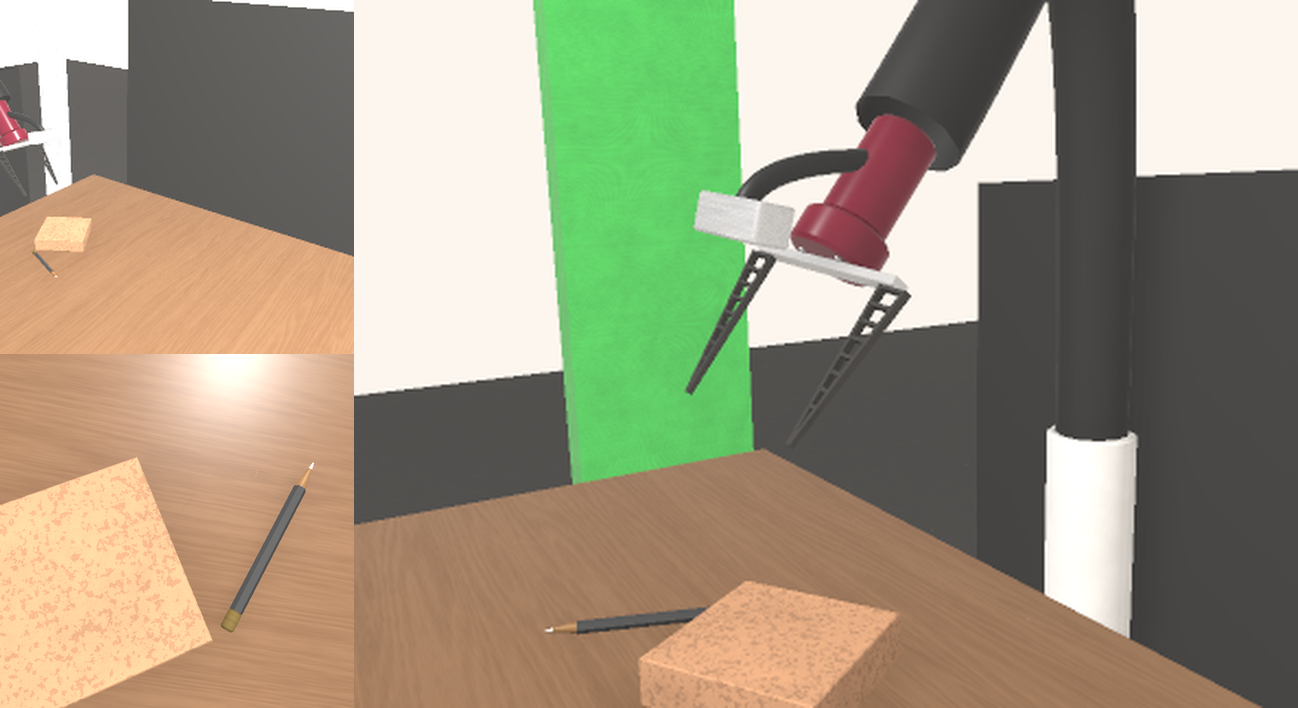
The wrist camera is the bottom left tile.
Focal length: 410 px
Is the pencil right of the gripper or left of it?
With the gripper as reference, the pencil sits to the right.

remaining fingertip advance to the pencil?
The pencil lies ahead of the gripper tips, along the gripper axis, by 13.1cm.

